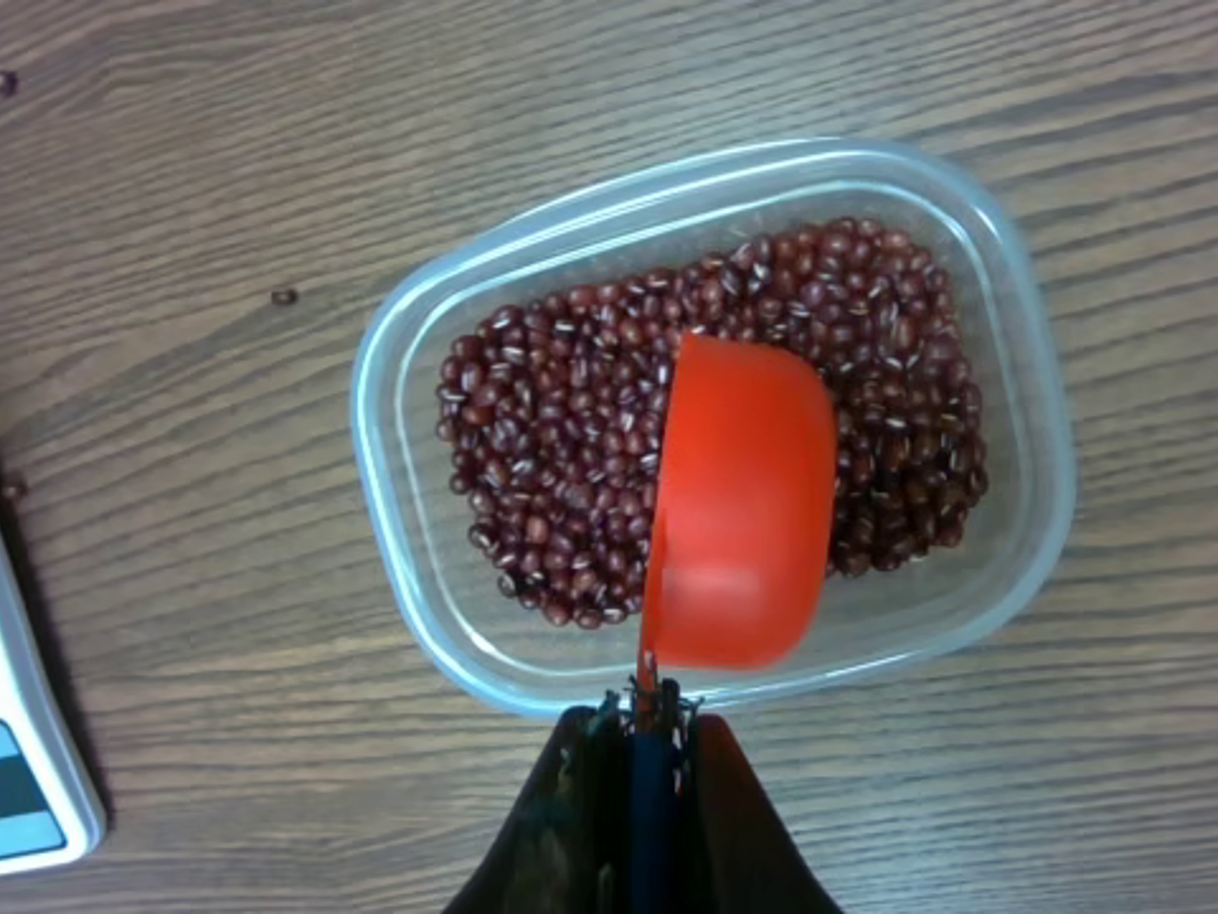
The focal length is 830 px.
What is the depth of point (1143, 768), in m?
0.246
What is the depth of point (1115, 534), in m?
0.239
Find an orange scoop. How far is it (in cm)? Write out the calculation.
Location: (747, 448)
Edges: (724, 666), (764, 346)
Size in the image = √((764 - 724)² + (666 - 346)²) = 322 px
Physical size ≈ 5.6 cm
Depth = focal length × physical size / size in the image = 830 × 5.6 / 322 = 14.4 cm
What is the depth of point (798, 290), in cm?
20.8
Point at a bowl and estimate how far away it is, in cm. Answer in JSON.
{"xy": [663, 214], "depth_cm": 18.5}
